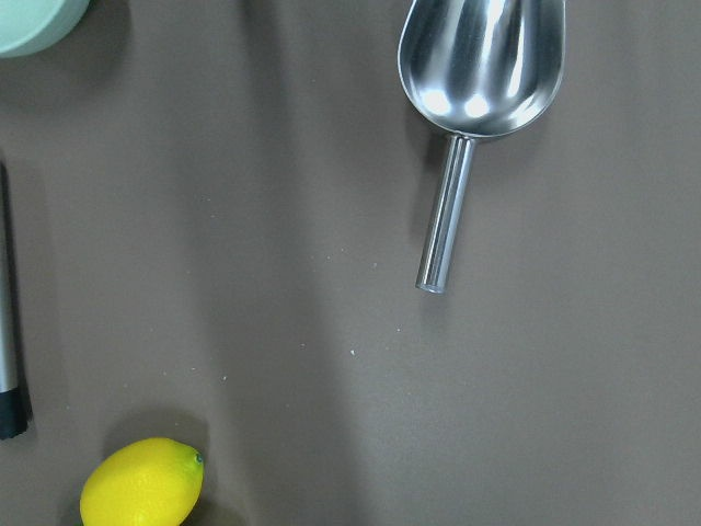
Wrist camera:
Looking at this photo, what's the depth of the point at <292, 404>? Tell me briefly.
Its depth is about 38.1 centimetres.
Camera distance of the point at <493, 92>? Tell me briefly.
Roughly 32.7 centimetres.
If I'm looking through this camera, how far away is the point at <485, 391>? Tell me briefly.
Looks like 37.1 centimetres.
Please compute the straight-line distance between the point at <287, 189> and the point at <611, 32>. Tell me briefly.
Roughly 24.4 centimetres.
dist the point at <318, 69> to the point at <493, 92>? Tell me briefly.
roughly 12.1 centimetres
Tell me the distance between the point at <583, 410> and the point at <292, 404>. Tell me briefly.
21.3 centimetres
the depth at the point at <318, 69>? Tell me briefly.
Close to 35.4 centimetres.
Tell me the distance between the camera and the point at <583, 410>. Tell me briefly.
Somewhere near 36.8 centimetres.
